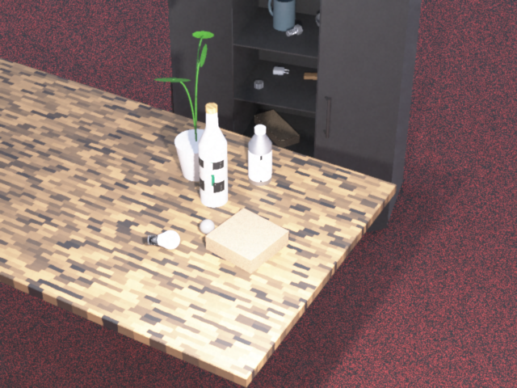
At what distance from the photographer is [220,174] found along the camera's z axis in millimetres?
2780

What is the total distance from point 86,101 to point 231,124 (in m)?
0.732

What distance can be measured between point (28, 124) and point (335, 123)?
40.64 inches

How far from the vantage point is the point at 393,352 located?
133.74 inches

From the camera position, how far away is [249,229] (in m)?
2.694

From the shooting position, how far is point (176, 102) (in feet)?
11.572

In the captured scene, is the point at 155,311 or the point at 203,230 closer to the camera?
the point at 155,311

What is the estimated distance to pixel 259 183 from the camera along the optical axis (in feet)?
9.552

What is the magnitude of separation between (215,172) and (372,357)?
97.5cm

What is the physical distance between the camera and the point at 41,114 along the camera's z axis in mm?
3210

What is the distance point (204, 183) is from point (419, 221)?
1375mm

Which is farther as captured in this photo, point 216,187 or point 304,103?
point 304,103

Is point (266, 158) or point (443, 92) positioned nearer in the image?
point (266, 158)

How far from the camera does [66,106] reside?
127.83 inches

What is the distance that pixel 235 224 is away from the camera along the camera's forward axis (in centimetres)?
270.9

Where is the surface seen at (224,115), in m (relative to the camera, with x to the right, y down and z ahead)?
(-0.122, -0.287, 3.794)

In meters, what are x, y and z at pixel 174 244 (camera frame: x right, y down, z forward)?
(-0.216, 0.129, 2.672)
